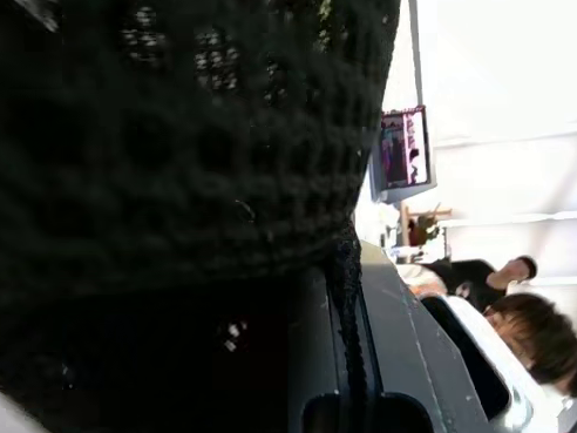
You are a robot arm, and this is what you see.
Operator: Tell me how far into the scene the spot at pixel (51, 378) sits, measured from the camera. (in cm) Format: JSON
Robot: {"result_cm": 8.0}
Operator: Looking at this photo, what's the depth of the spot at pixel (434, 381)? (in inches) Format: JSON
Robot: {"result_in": 2.4}
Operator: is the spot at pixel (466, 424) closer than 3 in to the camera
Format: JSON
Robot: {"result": true}
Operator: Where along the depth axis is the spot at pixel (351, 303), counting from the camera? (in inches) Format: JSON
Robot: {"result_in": 2.7}
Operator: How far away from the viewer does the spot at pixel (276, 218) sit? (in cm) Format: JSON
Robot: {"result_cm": 7.2}
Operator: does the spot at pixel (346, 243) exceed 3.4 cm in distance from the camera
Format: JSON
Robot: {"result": true}
